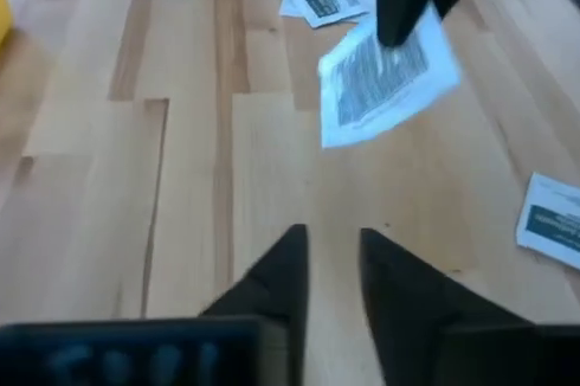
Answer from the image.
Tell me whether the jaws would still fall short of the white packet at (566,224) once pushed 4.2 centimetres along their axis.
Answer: yep
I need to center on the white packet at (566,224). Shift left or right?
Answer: right
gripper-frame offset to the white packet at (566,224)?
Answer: 14.1 centimetres to the right, 4.5 centimetres down, 10.0 centimetres forward
